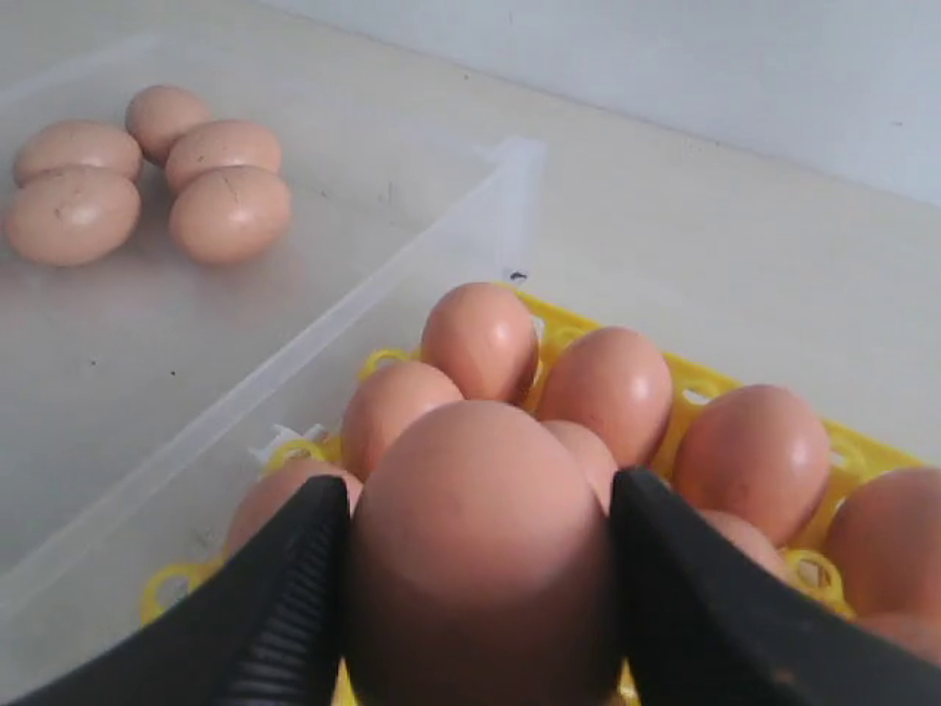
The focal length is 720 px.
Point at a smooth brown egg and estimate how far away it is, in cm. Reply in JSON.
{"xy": [230, 214], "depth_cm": 31.5}
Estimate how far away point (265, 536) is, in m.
0.10
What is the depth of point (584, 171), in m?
0.44
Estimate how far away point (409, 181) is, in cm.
35.5
